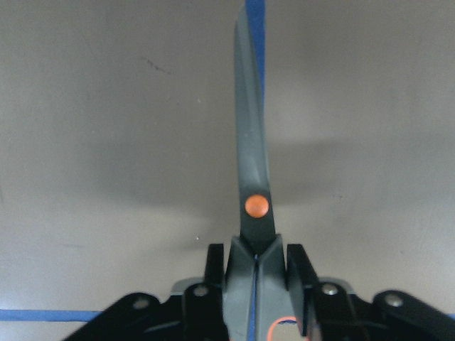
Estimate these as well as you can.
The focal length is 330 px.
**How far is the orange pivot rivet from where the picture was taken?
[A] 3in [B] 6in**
B

